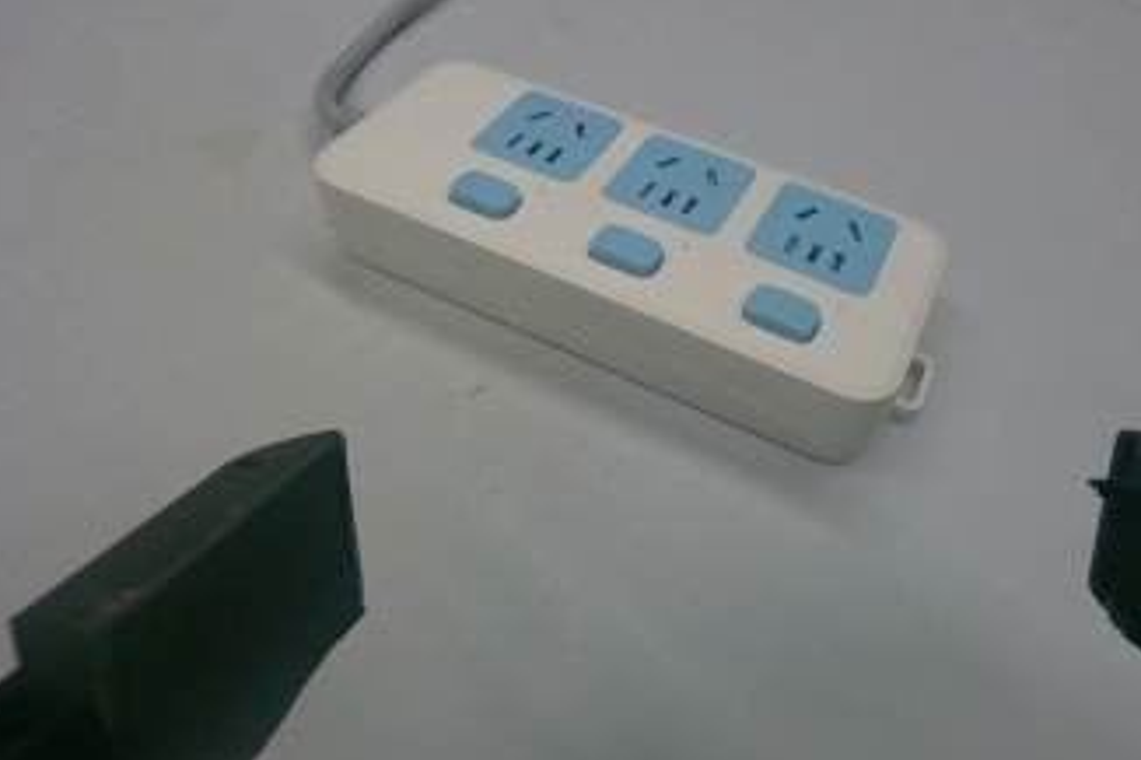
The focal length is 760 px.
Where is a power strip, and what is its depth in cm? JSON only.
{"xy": [722, 278], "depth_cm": 19.0}
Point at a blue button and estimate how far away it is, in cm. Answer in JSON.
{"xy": [778, 313], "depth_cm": 18.1}
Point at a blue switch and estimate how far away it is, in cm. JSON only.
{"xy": [484, 194], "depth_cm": 19.9}
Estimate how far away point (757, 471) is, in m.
0.192
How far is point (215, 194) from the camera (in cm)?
23.8
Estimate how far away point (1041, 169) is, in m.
0.282
